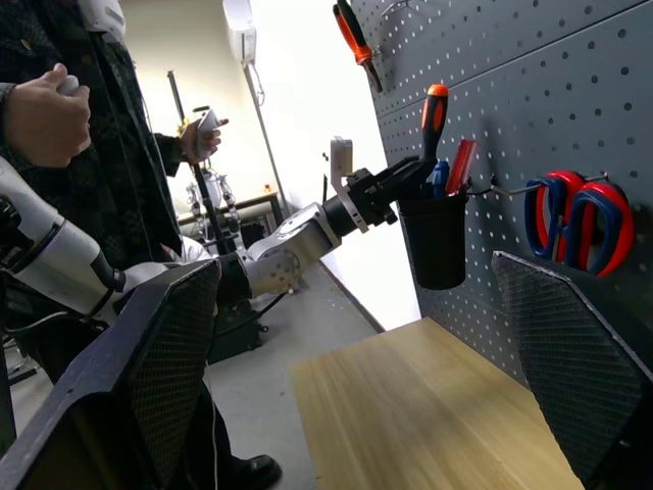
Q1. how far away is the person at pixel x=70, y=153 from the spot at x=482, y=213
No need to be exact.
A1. 20 inches

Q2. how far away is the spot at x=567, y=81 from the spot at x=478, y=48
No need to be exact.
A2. 5 inches

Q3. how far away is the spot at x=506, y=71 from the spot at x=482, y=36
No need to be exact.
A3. 2 inches

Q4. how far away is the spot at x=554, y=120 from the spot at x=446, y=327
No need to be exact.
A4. 18 inches

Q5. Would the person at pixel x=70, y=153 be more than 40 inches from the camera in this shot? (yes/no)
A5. no

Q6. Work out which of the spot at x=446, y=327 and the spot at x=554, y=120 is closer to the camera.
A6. the spot at x=554, y=120

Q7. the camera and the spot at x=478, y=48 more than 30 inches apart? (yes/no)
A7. no

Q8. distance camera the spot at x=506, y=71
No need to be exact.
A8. 15 inches

